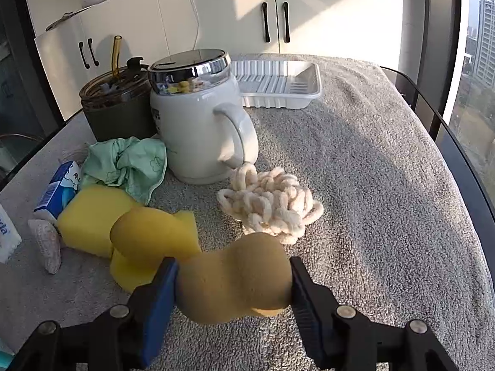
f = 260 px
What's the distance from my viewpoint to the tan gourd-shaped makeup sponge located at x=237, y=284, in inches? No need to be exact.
Roughly 4 in from the viewpoint.
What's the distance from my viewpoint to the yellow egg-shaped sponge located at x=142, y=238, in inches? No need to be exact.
Roughly 6 in from the viewpoint.
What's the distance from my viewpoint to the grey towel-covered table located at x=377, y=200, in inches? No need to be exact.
Roughly 9 in from the viewpoint.
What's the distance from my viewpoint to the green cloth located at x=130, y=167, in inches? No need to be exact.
Roughly 9 in from the viewpoint.
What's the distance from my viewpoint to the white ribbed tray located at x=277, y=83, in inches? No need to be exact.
Roughly 17 in from the viewpoint.
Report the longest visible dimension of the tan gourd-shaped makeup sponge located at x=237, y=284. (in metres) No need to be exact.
Roughly 0.05 m at its longest.
